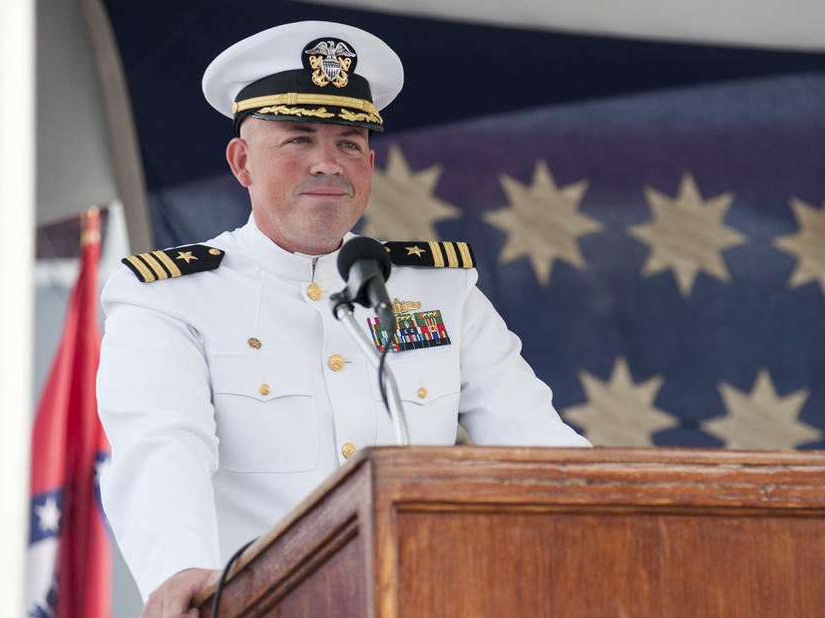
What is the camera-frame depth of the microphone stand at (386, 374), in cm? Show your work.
Opposite edges: (341, 302), (409, 444)
True size across the line of sight: about 19.4 cm
Size in the image = sqrt((409 - 341)^2 + (444 - 302)^2) = 157 px
Focal length: about 6570 px
Depth = focal length * true size / size in the image = 6570 * 19.4 / 157 = 811.8 cm
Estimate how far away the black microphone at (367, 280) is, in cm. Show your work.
Opposite edges: (380, 242), (388, 336)
True size across the line of sight: about 11.5 cm
Size in the image = sqrt((388 - 380)^2 + (336 - 242)^2) = 94 px
Depth = focal length * true size / size in the image = 6570 * 11.5 / 94 = 803.8 cm
